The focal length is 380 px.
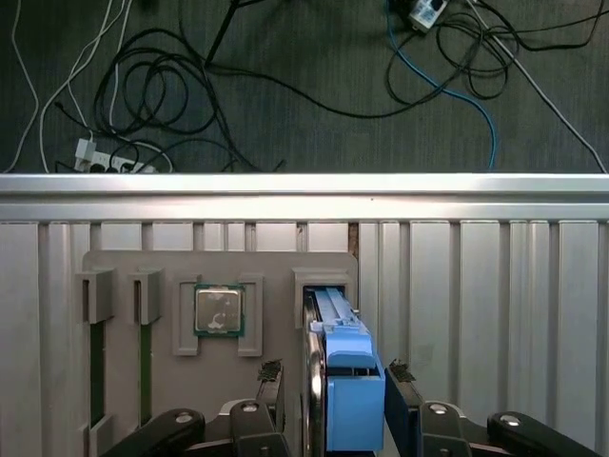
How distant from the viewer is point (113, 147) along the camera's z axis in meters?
1.115

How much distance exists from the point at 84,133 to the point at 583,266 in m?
1.245

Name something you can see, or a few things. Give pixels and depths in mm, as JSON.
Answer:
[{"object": "square processor chip", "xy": [220, 310], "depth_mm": 270}, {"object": "disk", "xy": [344, 376], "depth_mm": 135}, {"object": "grey holder", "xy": [277, 268], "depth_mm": 283}]

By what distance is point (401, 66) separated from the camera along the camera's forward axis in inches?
44.00

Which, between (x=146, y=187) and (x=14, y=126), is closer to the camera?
(x=146, y=187)

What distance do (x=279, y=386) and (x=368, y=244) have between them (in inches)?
7.07

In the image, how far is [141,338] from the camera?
0.893 ft

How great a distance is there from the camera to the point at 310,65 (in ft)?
3.651

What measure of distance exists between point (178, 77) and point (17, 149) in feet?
1.745

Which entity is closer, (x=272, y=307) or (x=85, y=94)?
(x=272, y=307)

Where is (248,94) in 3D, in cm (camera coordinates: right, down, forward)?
(-16.4, -41.0, 111.2)

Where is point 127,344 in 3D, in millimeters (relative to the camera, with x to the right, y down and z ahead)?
(-133, 83, 280)

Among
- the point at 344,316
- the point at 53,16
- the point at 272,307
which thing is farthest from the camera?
the point at 53,16

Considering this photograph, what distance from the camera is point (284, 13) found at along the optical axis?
110.7 centimetres

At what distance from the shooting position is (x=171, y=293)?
27.7 cm

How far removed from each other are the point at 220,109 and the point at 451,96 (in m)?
0.692

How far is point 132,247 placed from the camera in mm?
287

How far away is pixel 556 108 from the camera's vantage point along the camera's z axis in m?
1.125
